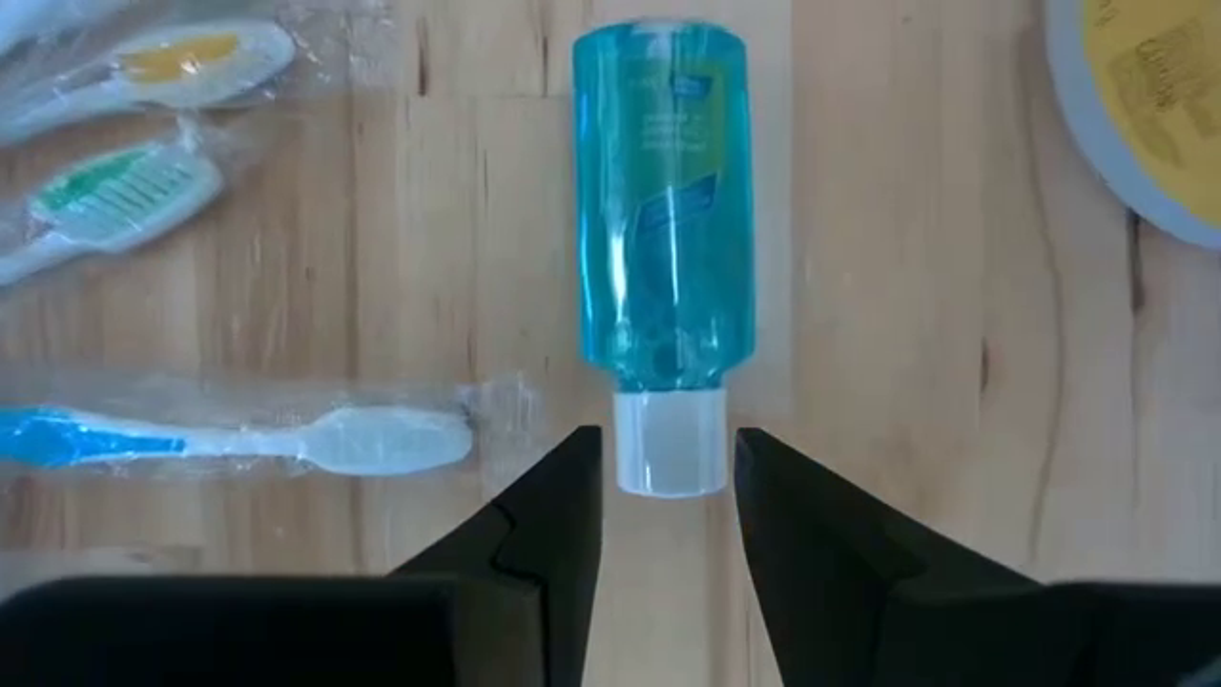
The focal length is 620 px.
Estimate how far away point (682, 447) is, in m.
0.118
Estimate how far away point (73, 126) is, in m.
0.125
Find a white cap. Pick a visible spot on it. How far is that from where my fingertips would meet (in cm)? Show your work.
Where the fingertips would meet: at (671, 450), depth ≈ 10.9 cm
White cap: at (670, 445), depth ≈ 11.8 cm
Ahead = object depth − fingertip depth = 11.8 − 10.9 = 0.9 cm
Right of the fingertips ≈ 0.1 cm
Down from the fingertips ≈ 0.1 cm
Total distance = √(ahead² + right² + down²) = √(0.9² + 0.1² + 0.1²) = 0.9 cm
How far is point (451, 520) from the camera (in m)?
0.136
